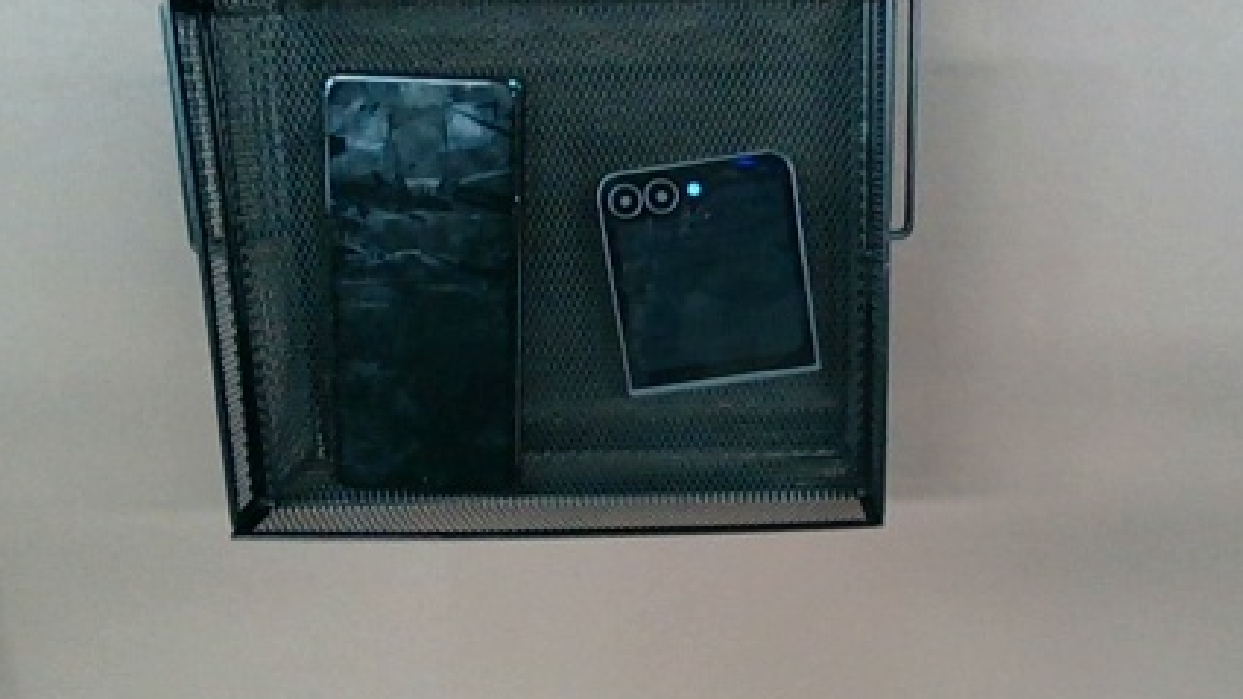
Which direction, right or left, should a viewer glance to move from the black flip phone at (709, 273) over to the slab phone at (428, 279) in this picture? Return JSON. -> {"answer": "left"}
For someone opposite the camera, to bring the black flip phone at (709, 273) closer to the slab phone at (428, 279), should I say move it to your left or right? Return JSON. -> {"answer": "right"}
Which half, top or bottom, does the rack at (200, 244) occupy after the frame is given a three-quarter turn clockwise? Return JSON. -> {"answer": "bottom"}
